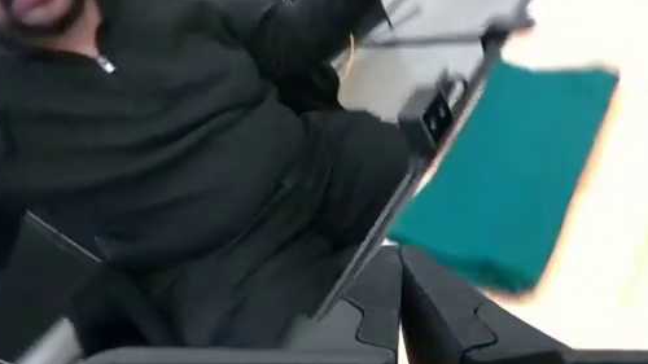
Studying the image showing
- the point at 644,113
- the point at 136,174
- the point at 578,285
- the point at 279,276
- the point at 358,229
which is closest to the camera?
the point at 578,285

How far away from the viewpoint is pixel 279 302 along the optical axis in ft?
2.059

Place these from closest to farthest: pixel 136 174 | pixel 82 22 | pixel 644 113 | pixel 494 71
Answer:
pixel 644 113
pixel 494 71
pixel 82 22
pixel 136 174

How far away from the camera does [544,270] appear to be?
0.268 m

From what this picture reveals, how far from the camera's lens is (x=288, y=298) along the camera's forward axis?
2.072ft

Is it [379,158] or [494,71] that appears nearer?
[494,71]

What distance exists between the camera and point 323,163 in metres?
0.752

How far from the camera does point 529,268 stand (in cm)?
25.9

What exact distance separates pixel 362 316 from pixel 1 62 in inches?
24.70

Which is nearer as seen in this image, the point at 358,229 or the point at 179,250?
the point at 179,250

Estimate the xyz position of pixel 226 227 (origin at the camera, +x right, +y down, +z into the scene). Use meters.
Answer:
(-0.150, 0.071, 0.664)

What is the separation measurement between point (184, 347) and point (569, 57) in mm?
632

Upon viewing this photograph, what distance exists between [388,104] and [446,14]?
0.838 m

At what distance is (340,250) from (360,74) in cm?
188.4

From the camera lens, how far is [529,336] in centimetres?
5.8

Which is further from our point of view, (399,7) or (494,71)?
(399,7)

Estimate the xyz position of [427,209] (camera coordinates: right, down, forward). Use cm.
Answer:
(8.1, 2.1, 32.5)

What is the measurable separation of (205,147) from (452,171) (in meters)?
0.413

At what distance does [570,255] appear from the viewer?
26.7 cm

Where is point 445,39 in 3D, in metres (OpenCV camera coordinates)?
(0.665, -0.780, 2.263)

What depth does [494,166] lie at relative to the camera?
33.3cm

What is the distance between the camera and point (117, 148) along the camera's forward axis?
1.936ft

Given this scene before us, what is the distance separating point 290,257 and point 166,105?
0.958 ft
